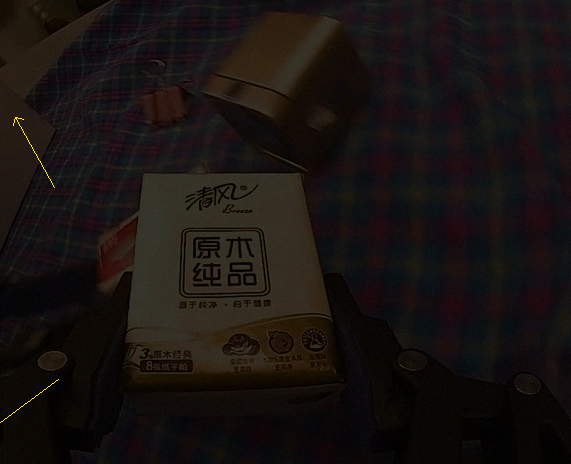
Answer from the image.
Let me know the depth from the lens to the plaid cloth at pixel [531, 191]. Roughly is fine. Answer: 12 cm
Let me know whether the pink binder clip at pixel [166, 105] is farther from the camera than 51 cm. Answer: no
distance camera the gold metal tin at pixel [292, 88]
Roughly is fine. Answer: 14 cm
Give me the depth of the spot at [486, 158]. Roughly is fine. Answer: 14 cm
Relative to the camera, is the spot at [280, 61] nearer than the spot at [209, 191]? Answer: no
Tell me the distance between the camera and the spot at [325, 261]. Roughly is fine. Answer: 15 cm
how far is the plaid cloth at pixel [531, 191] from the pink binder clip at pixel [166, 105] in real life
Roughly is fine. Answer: 21 cm
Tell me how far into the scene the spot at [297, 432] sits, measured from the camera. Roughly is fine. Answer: 13 cm
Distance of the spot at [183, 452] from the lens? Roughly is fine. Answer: 14 cm
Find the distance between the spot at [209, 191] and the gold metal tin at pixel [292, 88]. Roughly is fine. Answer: 5 cm
